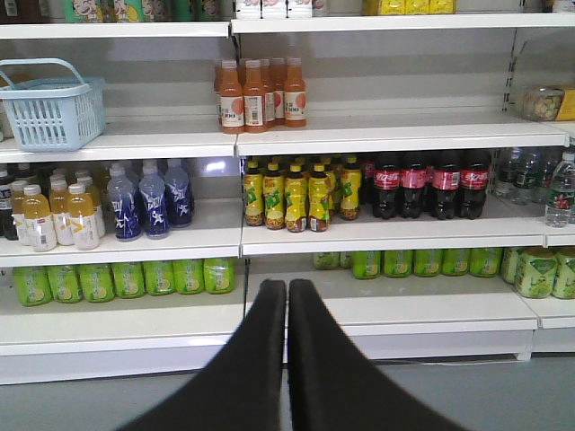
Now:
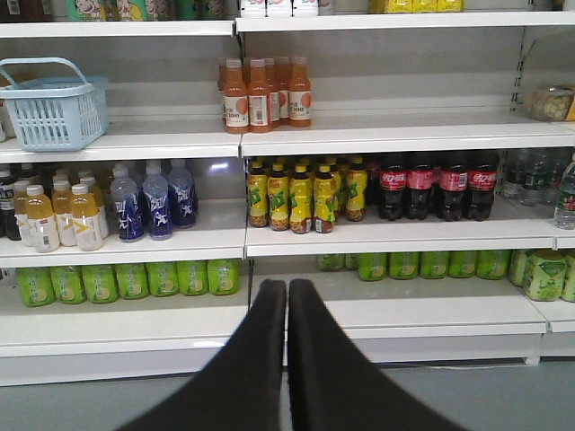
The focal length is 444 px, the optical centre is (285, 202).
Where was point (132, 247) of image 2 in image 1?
[129, 246]
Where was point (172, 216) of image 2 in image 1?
[169, 216]
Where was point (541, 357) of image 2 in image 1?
[532, 353]
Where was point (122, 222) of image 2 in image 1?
[119, 221]
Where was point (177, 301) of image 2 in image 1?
[173, 300]
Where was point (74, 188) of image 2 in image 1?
[71, 187]
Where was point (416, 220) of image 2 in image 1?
[409, 219]
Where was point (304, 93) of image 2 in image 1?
[298, 94]
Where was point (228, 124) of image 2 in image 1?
[224, 124]
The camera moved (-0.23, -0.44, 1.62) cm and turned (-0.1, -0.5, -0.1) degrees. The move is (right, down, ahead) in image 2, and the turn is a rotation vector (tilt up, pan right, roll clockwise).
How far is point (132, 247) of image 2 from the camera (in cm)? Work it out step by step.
In image 1: (129, 246)
Lens distortion: small
Corrected for the turn = (129, 246) rotated by (0.1, 0.5, 0.1) degrees = (133, 245)
Shift in y = 245 - 247 = -2 px, too small to triangulate
Depth ≈ 126.5 cm
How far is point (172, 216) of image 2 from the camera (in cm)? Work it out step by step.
In image 1: (169, 216)
Lens distortion: small
Corrected for the turn = (169, 216) rotated by (0.1, 0.5, 0.1) degrees = (173, 215)
Shift in x = 173 - 172 = 1 px, too small to triangulate
Depth ≈ 136.5 cm
